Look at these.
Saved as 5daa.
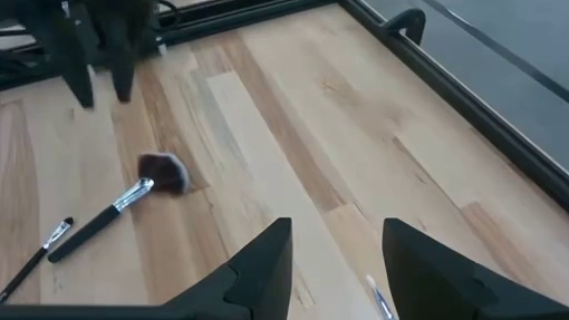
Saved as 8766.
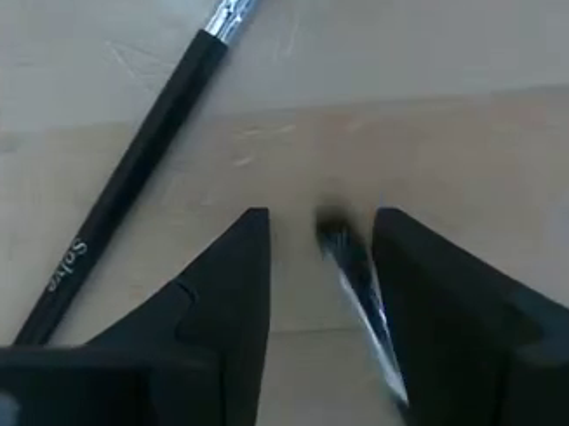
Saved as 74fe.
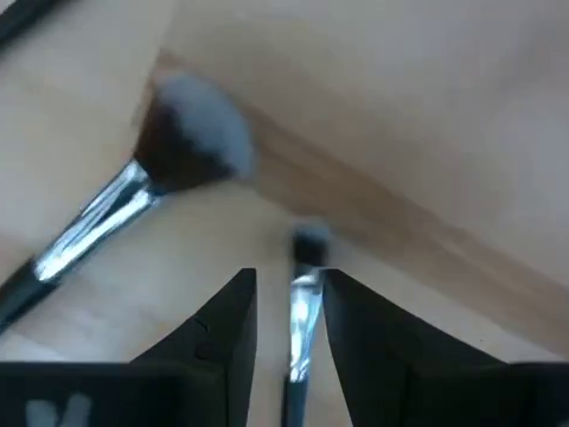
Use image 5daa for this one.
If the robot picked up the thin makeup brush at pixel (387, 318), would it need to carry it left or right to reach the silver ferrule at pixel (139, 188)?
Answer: left
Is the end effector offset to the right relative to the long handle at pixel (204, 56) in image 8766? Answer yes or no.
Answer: yes
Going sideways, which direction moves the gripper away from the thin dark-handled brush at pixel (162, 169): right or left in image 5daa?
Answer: right
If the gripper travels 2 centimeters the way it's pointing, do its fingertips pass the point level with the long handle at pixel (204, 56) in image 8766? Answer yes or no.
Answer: yes
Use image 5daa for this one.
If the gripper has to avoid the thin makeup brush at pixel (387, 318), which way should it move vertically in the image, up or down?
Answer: up
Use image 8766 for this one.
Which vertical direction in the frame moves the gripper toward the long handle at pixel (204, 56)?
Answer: up
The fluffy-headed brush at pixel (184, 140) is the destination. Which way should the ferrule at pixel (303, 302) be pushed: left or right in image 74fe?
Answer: left
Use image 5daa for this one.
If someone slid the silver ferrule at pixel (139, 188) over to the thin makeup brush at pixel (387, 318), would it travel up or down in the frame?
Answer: down
